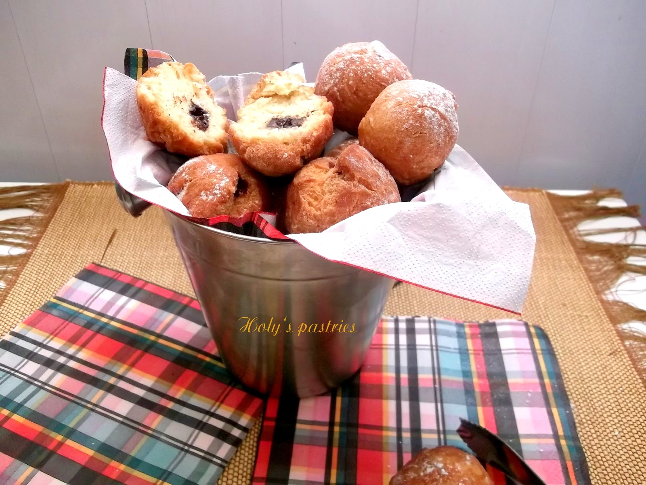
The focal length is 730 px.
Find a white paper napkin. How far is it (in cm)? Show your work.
Location: (379, 236)
Opposite edges: (105, 126), (531, 265)
Size in the image = sqrt((531 - 105)^2 + (265 - 126)^2) = 448 px
Physical size: about 25.3 cm
Distance from the camera = focal length * physical size / size in the image = 730 * 25.3 / 448 = 41.2 cm
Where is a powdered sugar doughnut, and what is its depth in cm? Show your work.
Location: (411, 129)
Opposite edges: (390, 172), (433, 83)
Size in the image = sqrt((433 - 390)^2 + (172 - 83)^2) = 99 px
Physical size: about 5.9 cm
Distance from the camera = focal length * physical size / size in the image = 730 * 5.9 / 99 = 43.5 cm
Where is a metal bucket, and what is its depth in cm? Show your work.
Location: (279, 308)
Opposite edges: (166, 218), (364, 356)
Size in the image = sqrt((364 - 166)^2 + (356 - 218)^2) = 241 px
Physical size: about 15.2 cm
Distance from the camera = focal length * physical size / size in the image = 730 * 15.2 / 241 = 46.0 cm
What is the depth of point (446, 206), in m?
0.409
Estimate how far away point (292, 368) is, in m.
0.502
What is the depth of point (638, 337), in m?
0.587
